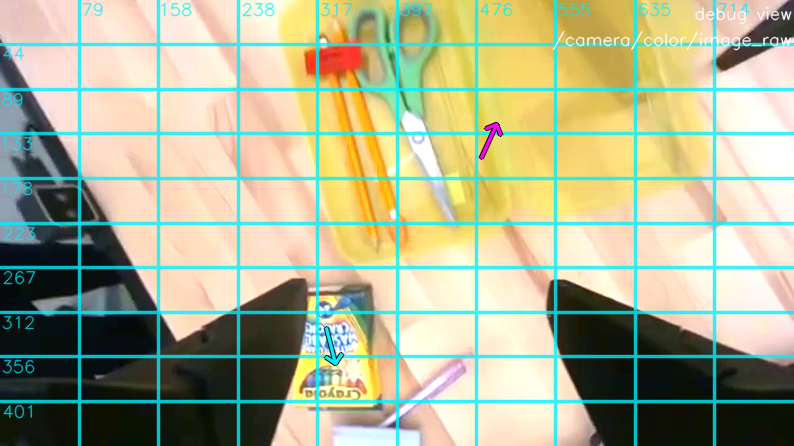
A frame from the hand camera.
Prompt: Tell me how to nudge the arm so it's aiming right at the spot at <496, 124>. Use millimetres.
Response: Right by 72 mm and up by 19 mm

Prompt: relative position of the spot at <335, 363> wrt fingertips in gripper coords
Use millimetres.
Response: Left by 61 mm, down by 178 mm and forward by 186 mm

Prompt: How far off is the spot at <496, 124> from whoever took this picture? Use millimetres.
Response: 319 mm

